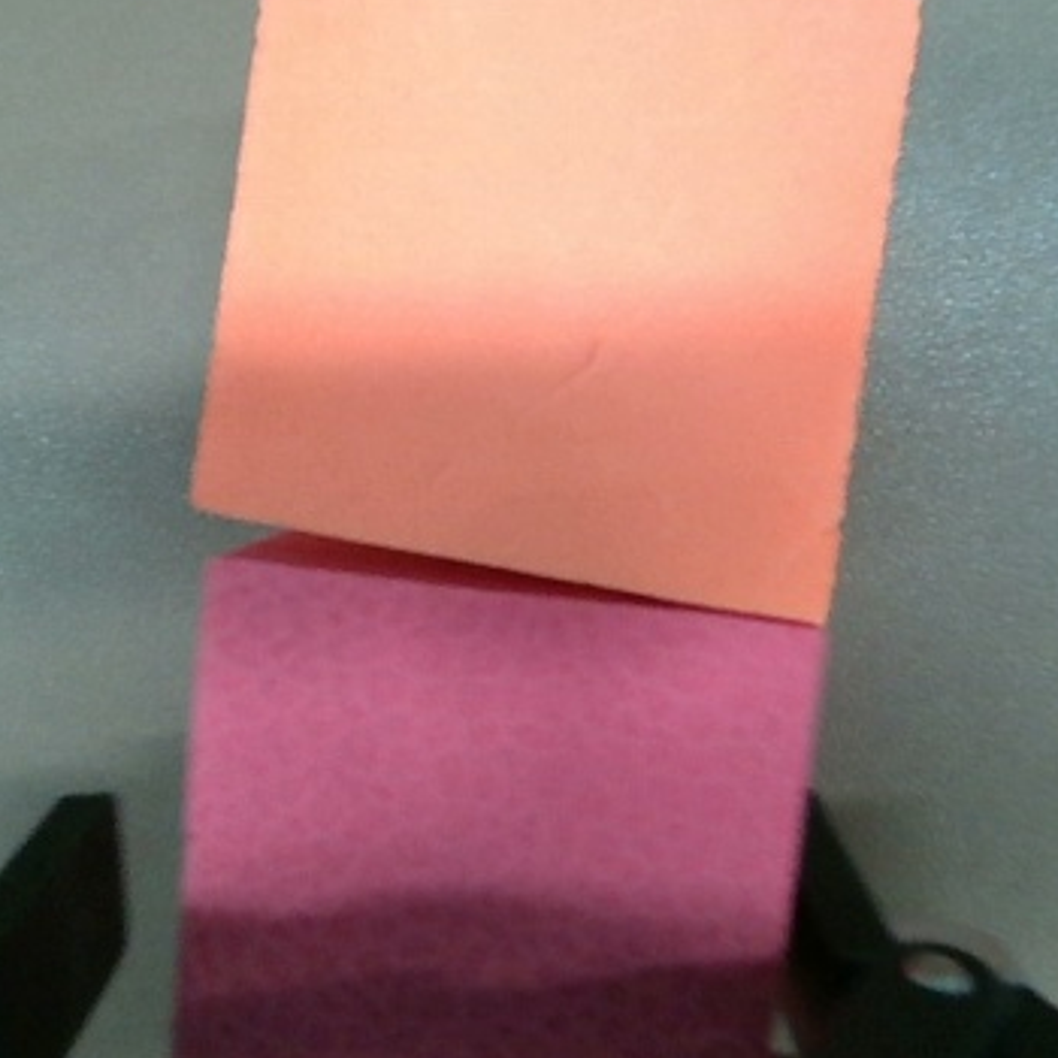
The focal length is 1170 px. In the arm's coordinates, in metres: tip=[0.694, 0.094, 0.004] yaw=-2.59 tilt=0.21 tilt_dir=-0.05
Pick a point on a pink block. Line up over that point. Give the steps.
Pink block: pixel (500, 802)
Spot straight below the gripper: (441, 817)
Error right in the image ≈ 0.018 m
Error up in the image ≈ 0.021 m
Image right, in the arm's axes = (cos(yaw), sin(yaw)) = (cos(-2.59), sin(-2.59)) = (-0.852, -0.524)
Image up, in the arm's axes = (-sin(yaw), cos(yaw)) = (0.524, -0.852)
Move = error right × image right + error up × image up = 0.018 × (-0.852, -0.524) + 0.021 × (0.524, -0.852) = (-0.004, -0.027) m
Target = tip + move = (0.694, 0.094) + (-0.004, -0.027) = (0.690, 0.067) m
Distance to move = √((-0.004)² + (-0.027)²) = 0.027 m
Lined up before moving (within 0.02 m)? 0.027 ≥ 0.02, so no
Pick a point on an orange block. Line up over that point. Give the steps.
Orange block: pixel (566, 188)
Spot straight below the gripper: (441, 817)
Error right in the image ≈ 0.026 m
Error up in the image ≈ 0.078 m
Image right, in the arm's axes = (cos(yaw), sin(yaw)) = (cos(-2.59), sin(-2.59)) = (-0.852, -0.524)
Image up, in the arm's axes = (-sin(yaw), cos(yaw)) = (0.524, -0.852)
Move = error right × image right + error up × image up = 0.026 × (-0.852, -0.524) + 0.078 × (0.524, -0.852) = (0.019, -0.080) m
Target = tip + move = (0.694, 0.094) + (0.019, -0.080) = (0.713, 0.014) m
Distance to move = √(0.019² + (-0.080)²) = 0.082 m
Lined up before moving (within 0.02 m)? 0.082 ≥ 0.02, so no
